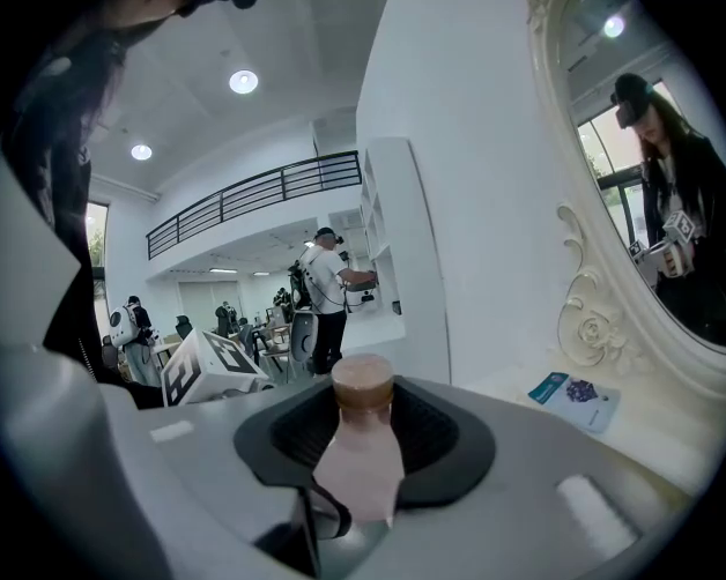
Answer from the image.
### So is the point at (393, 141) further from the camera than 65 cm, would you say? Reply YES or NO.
YES

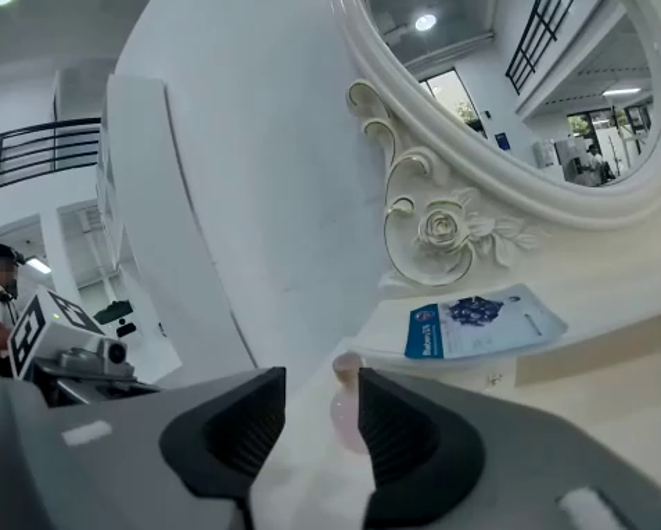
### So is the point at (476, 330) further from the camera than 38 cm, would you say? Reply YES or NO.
NO

